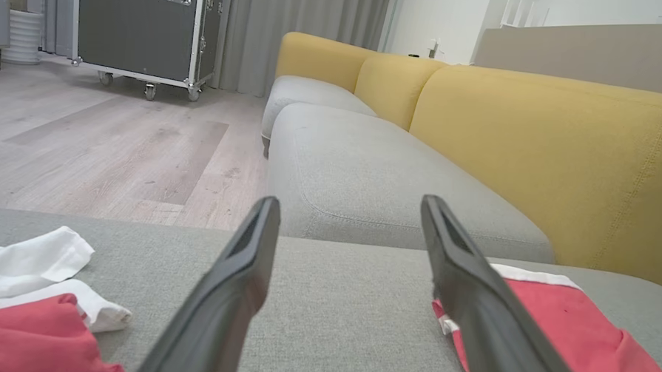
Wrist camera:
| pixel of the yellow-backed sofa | (x=577, y=149) |
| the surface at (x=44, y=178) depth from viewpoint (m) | 1.168 |
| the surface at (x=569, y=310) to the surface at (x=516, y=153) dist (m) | 0.740 |
